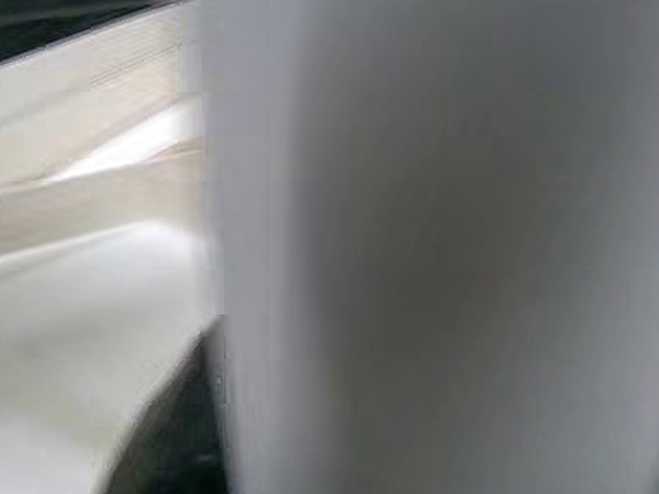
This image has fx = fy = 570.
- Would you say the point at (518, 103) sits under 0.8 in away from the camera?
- No
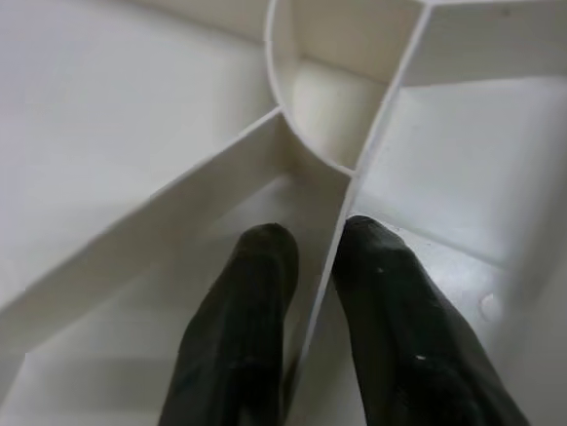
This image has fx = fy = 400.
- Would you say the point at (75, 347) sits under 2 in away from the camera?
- No
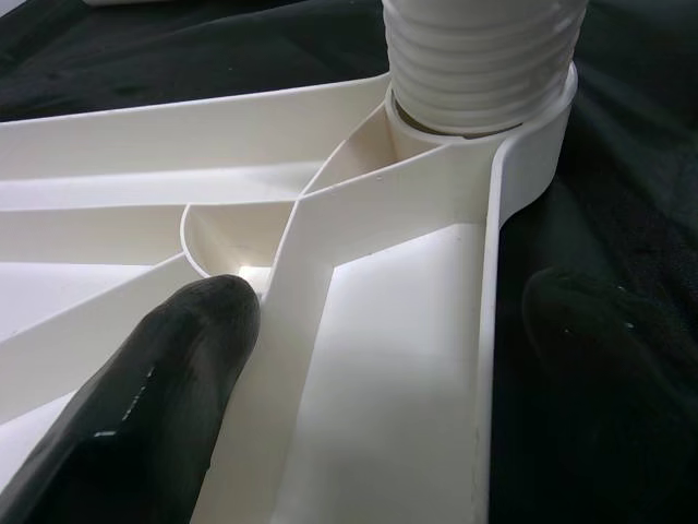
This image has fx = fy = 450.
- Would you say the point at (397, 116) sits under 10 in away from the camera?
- Yes
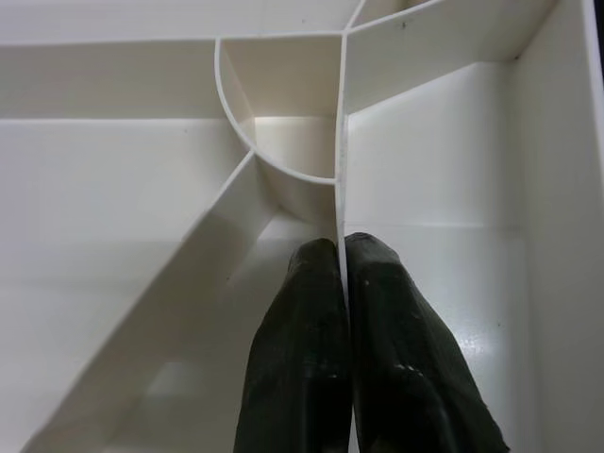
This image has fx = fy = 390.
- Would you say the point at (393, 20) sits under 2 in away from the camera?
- No
